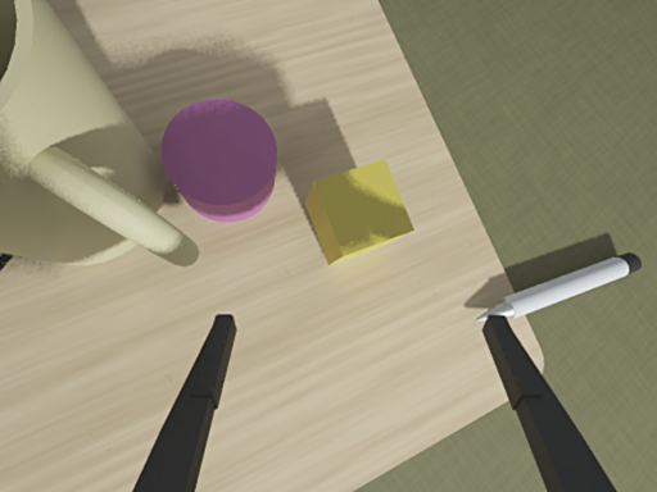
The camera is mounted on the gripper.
**Please tell me the depth of the mug at (81, 126) as seen from the camera.
a: 5.0 centimeters
b: 9.8 centimeters**
b

**Please tell me the depth of the cylinder at (221, 159) as seen from the camera.
a: 33.5 centimeters
b: 15.3 centimeters**
b

**Please tell me the depth of pixel (433, 212) as seen from the camera.
a: 12.2 centimeters
b: 20.2 centimeters**
b

**Please tell me the depth of the block at (357, 212) as seen from the camera.
a: 15.8 centimeters
b: 30.6 centimeters
c: 4.2 centimeters
d: 8.2 centimeters**
a

**Please tell me the depth of the marker at (565, 286) as seen from the camera.
a: 79.6 centimeters
b: 39.6 centimeters
c: 9.8 centimeters
d: 19.7 centimeters**
d

**Please tell me the depth of pixel (448, 395) as seen from the camera.
a: 18.8 centimeters
b: 13.0 centimeters**
a

**What's the 3D distance the cylinder at (221, 159) to the mug at (81, 126)?
a: 3.1 centimeters
b: 0.9 centimeters
c: 1.6 centimeters
d: 6.0 centimeters**
d

